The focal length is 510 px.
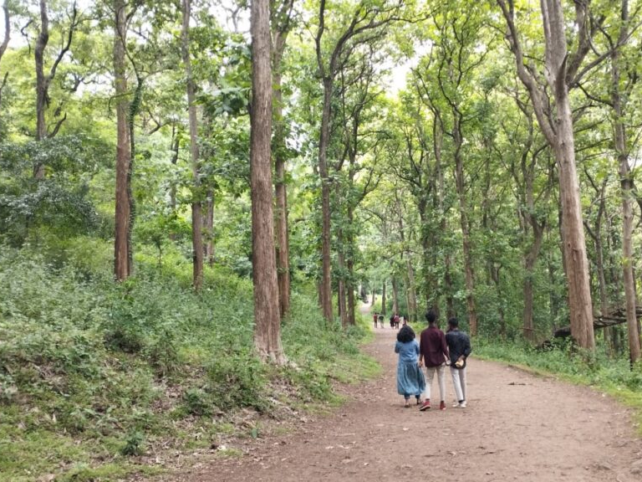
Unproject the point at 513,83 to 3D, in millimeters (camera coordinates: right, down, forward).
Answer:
(8685, -7098, 22623)

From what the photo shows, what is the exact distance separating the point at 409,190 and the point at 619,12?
61.2 feet

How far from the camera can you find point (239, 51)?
979 cm

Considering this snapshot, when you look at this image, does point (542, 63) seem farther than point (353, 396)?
Yes

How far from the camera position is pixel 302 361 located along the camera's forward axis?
11.4m

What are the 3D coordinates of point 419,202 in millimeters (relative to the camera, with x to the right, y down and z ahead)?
(5950, -2301, 30538)

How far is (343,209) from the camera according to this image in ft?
82.5

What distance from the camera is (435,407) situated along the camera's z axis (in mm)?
9518

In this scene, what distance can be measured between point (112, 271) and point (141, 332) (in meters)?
8.40

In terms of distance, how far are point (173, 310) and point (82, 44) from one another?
50.0 ft

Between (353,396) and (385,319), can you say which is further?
(385,319)

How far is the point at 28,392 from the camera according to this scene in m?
6.08

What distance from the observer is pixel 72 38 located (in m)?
21.3

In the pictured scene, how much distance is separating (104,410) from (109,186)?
15031 mm

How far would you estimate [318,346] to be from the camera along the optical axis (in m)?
14.8

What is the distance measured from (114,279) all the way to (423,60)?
54.6 ft

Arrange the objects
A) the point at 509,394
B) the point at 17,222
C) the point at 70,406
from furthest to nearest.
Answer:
the point at 17,222
the point at 509,394
the point at 70,406

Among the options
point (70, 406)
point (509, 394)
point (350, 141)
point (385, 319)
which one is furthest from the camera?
point (385, 319)

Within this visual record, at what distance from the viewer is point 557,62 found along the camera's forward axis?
13.2m

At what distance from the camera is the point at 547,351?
20465 mm

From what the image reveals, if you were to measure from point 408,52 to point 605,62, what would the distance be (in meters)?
8.21

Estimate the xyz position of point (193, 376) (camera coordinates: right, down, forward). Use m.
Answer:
(-2.03, 2.15, 8.17)

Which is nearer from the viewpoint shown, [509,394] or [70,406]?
[70,406]
